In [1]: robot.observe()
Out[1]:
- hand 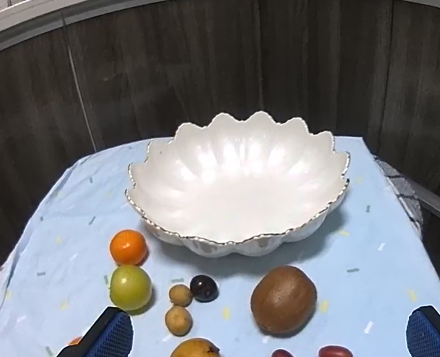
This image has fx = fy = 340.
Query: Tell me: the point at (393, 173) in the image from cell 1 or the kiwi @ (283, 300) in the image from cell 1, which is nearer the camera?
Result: kiwi @ (283, 300) in the image from cell 1
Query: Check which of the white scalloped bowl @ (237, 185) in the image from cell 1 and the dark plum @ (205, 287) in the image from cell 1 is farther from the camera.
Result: white scalloped bowl
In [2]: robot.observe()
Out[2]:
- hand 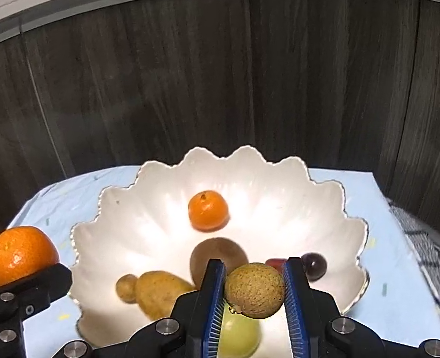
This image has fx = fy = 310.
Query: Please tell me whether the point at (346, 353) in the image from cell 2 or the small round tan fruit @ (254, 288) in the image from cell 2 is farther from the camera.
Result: small round tan fruit @ (254, 288) in the image from cell 2
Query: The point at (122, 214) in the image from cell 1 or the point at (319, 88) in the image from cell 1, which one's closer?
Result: point at (122, 214) in the image from cell 1
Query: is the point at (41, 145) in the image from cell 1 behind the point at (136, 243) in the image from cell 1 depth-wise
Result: yes
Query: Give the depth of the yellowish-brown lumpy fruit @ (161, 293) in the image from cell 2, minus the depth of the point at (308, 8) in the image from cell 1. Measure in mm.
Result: -338
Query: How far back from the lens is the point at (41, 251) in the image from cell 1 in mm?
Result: 416
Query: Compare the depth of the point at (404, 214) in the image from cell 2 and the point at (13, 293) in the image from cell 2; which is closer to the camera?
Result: point at (13, 293) in the image from cell 2
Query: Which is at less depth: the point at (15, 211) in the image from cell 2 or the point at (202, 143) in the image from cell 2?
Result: point at (15, 211) in the image from cell 2
